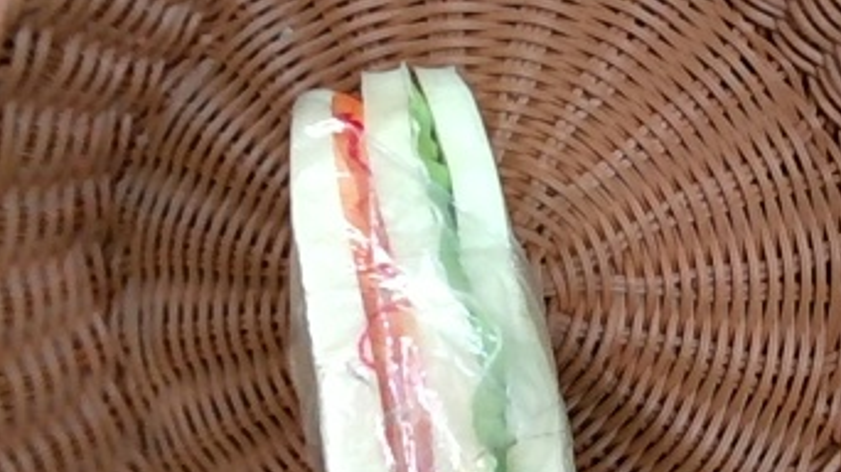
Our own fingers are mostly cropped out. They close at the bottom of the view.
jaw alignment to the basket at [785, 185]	9.5 cm to the right, 2.8 cm up
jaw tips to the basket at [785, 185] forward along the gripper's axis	11.3 cm
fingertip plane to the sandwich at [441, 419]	3.0 cm
